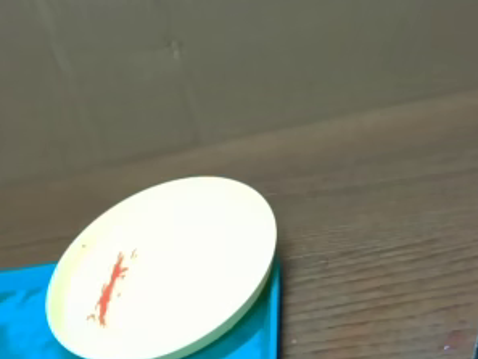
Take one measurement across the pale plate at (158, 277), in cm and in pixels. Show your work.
Real size ≈ 18.2 cm
Edges: (51, 329), (273, 218)
Size in the image = √((273 − 51)² + (329 − 218)²) = 248 px
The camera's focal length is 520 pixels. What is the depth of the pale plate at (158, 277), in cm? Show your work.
Depth = focal length × real size / size in the image = 520 × 18.2 / 248 = 38.2 cm
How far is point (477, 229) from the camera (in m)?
0.375
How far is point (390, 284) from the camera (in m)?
0.352
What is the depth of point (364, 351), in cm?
30.8
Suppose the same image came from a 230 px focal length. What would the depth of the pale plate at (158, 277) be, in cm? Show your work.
Depth = focal length × real size / size in the image = 230 × 18.2 / 248 = 16.9 cm
